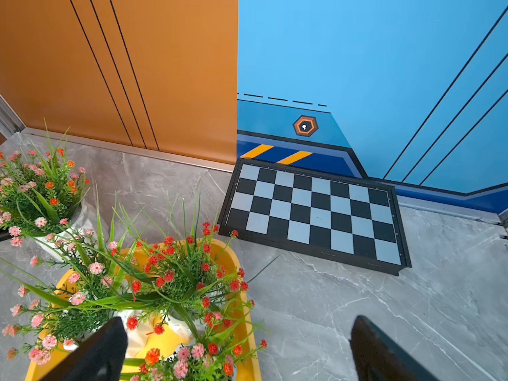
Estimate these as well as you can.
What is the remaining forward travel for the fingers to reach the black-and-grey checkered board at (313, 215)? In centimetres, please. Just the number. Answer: 29.3
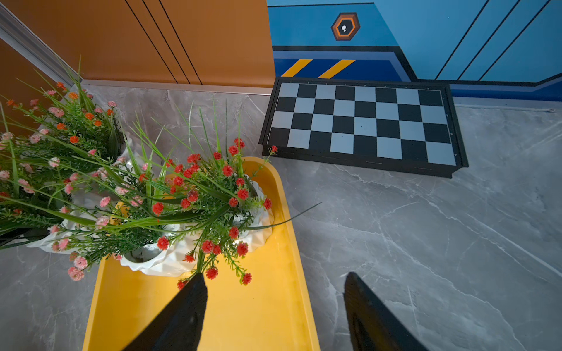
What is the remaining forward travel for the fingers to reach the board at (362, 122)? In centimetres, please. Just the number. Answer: 27.7
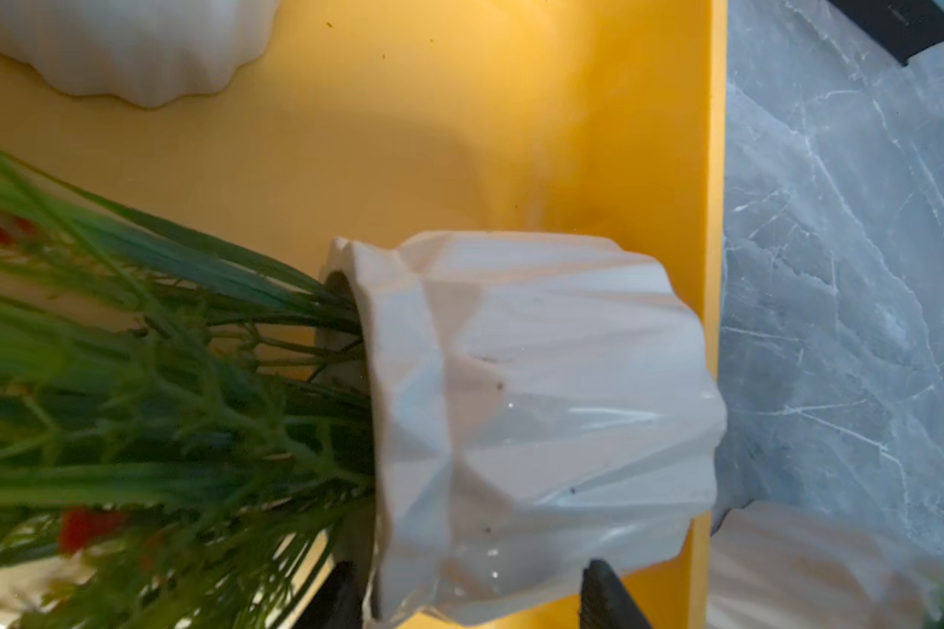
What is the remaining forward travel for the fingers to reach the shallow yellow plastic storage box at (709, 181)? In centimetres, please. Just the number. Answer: 9.4
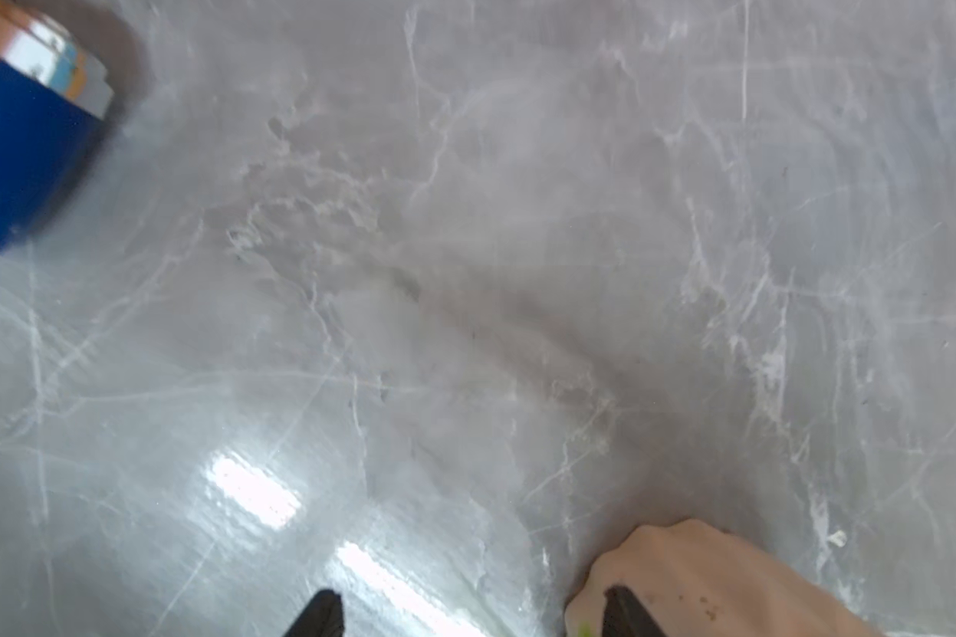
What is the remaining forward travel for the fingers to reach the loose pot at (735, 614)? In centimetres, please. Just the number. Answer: 2.5
